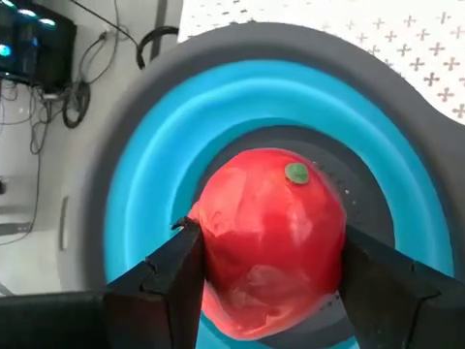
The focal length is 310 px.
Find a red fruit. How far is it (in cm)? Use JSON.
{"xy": [267, 211], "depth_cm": 8.4}
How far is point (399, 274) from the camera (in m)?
0.068
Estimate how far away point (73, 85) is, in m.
2.083
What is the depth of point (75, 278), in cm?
18.7
